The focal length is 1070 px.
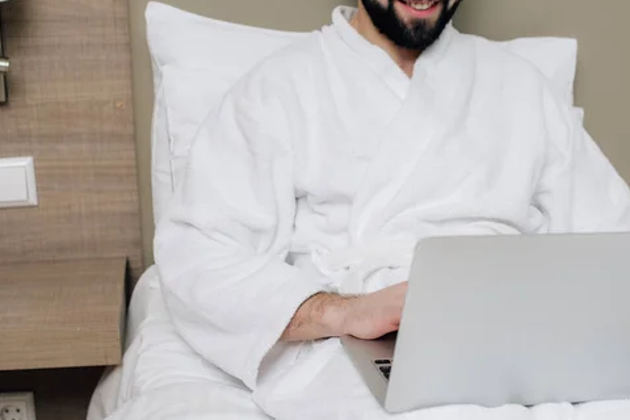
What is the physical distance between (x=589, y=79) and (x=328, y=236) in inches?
26.7

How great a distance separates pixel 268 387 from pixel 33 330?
42 cm

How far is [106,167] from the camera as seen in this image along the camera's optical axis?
1.90 meters

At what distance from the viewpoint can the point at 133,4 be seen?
187cm

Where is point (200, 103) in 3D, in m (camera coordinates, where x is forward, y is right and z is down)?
(1.81, -0.19, -0.18)

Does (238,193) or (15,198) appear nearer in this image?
(238,193)

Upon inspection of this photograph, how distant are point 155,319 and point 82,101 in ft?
1.38

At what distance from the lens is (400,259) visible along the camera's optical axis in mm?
1519

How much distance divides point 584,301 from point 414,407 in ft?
0.72

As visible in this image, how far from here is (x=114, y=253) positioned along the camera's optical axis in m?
1.94

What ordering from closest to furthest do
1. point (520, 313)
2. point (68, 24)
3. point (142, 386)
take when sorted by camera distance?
point (520, 313), point (142, 386), point (68, 24)

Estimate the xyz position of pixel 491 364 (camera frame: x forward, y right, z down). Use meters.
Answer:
(1.17, 0.19, 0.17)

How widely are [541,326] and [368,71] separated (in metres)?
0.65

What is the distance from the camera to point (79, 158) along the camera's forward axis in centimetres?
189

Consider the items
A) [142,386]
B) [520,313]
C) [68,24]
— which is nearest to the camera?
[520,313]

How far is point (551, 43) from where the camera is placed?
1.94m

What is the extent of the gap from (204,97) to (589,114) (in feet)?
2.43

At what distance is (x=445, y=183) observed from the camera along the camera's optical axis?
5.33ft

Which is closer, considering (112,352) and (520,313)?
(520,313)

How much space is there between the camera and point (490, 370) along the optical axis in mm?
1172

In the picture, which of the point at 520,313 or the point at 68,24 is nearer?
the point at 520,313

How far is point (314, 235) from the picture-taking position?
65.2 inches

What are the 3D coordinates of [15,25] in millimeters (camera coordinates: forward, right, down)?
(1829, -507, -312)
